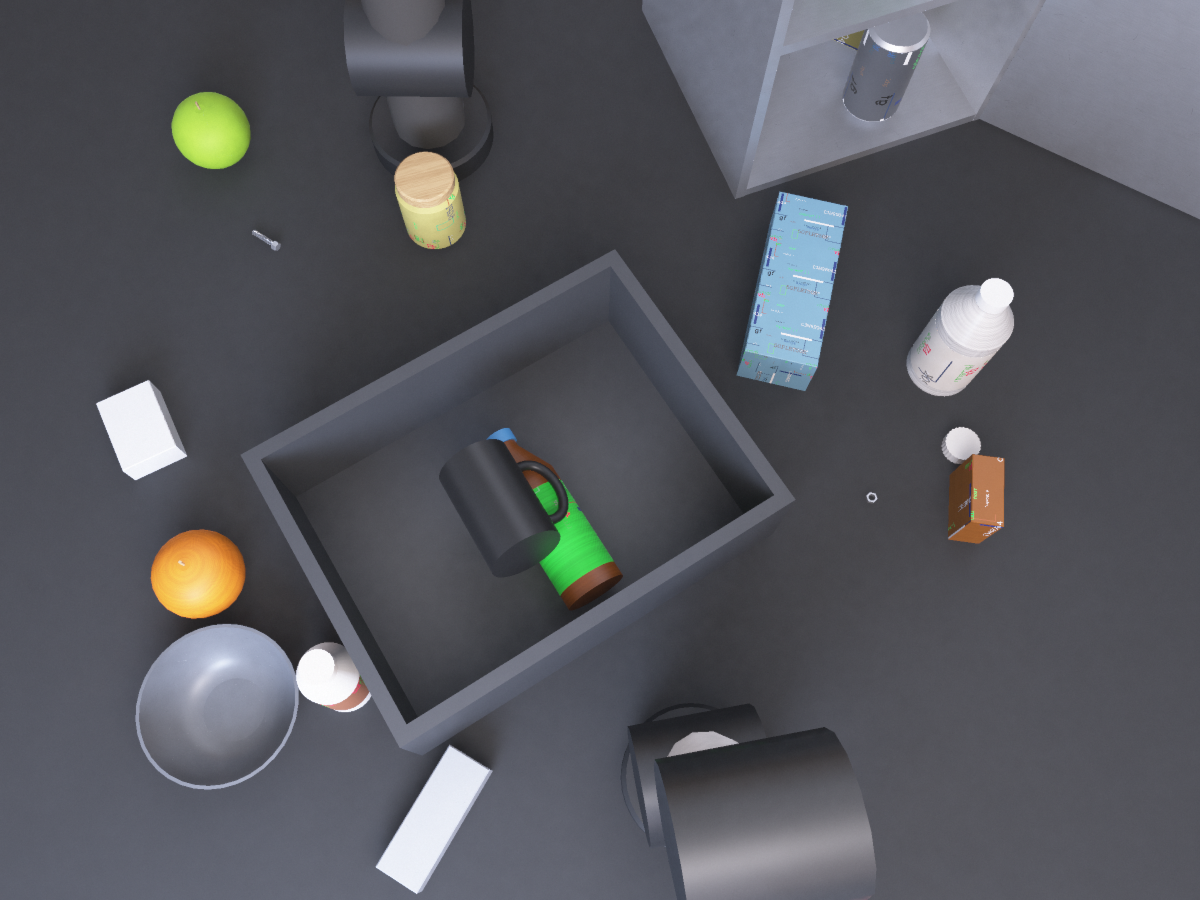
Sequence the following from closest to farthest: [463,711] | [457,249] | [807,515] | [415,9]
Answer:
1. [463,711]
2. [415,9]
3. [807,515]
4. [457,249]

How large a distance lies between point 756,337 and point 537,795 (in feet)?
1.61

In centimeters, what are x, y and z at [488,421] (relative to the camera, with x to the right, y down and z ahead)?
(-11.6, -3.0, 105.7)

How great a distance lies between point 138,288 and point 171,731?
18.85 inches

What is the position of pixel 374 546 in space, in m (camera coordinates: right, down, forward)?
(-0.224, 0.096, 1.011)

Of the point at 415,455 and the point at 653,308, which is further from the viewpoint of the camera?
the point at 415,455

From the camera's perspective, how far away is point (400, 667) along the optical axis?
972mm

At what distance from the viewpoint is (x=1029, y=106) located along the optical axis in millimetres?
1136

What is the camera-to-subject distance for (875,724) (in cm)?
96.2

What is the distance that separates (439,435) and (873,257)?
515mm

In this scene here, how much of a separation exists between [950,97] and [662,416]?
1.721 ft

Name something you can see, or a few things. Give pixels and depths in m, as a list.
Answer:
- box [976,499]: 0.966 m

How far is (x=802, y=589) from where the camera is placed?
3.295ft

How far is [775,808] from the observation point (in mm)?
563

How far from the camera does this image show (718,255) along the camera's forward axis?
112.8 cm

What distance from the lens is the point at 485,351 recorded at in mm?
990

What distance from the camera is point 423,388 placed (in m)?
0.98

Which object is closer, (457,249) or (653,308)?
(653,308)
